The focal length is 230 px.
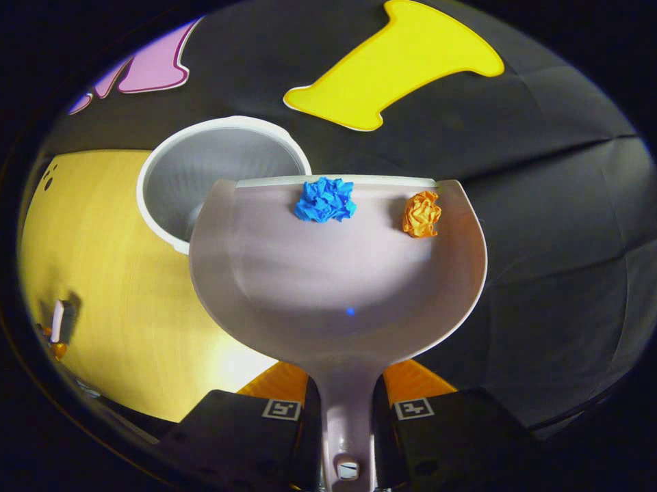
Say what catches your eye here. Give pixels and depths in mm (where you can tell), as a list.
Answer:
- bin [207, 184]
- blue wad [325, 199]: 164 mm
- orange wad [422, 214]: 161 mm
- dustpan [338, 273]: 165 mm

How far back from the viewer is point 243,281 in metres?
0.16

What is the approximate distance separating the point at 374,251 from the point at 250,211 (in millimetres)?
111

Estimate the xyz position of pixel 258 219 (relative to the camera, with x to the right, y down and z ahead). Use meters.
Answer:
(-0.059, -0.026, 0.177)

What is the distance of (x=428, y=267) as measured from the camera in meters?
0.16

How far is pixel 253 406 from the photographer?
2.30 inches

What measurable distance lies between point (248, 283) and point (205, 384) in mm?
384

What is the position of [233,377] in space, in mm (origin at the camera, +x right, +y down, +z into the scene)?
(-203, 301, 340)

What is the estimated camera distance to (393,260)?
0.17 metres

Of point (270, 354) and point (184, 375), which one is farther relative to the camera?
point (184, 375)

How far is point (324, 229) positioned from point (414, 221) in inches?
2.83

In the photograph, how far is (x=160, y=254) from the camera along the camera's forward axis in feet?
1.11

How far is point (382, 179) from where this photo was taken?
0.576ft

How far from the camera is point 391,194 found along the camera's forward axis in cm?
17.8

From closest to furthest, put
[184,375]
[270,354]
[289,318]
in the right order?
[270,354] → [289,318] → [184,375]

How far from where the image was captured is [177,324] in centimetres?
32.1

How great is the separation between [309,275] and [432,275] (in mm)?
97
